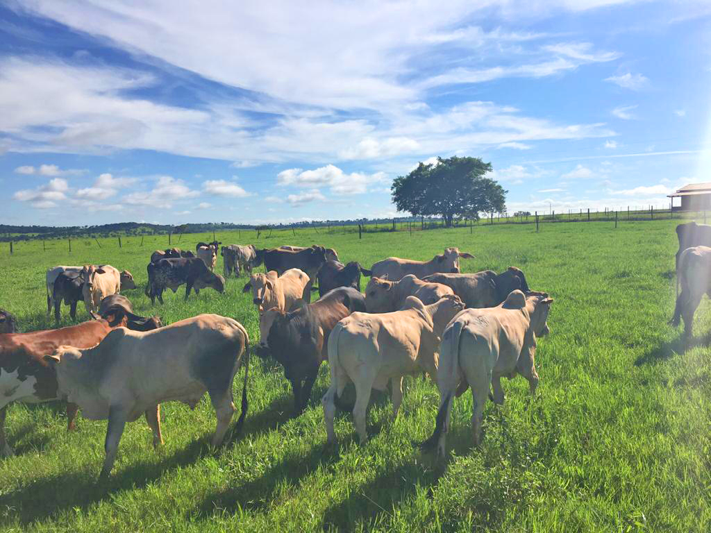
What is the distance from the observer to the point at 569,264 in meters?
18.7

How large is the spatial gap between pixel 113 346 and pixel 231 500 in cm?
240

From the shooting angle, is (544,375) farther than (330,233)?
No

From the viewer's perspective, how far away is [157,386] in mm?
5051

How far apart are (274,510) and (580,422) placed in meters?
3.86

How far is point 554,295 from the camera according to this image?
41.8 ft

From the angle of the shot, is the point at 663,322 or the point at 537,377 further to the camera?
the point at 663,322

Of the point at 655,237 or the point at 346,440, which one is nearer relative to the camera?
the point at 346,440

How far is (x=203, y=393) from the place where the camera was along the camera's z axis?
5.50m

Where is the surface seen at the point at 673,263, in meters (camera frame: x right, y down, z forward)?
(13.07, -0.13, 17.16)

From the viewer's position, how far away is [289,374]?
253 inches

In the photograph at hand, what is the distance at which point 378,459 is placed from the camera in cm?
475

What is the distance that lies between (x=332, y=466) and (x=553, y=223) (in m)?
58.1

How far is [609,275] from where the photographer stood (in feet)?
50.8

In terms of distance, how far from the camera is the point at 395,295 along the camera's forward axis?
919 centimetres

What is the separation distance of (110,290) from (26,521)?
11.0 m

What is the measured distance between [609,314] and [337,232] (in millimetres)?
54029

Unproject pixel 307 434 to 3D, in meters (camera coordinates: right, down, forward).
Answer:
(-0.63, 2.19, 5.46)

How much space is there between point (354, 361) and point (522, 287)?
6.47 meters

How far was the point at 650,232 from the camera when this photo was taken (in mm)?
32781

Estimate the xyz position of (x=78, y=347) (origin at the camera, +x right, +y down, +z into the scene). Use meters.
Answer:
(-4.03, 1.18, 6.07)

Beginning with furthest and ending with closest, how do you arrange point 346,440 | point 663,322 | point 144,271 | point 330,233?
point 330,233, point 144,271, point 663,322, point 346,440

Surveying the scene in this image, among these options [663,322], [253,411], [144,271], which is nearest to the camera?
[253,411]
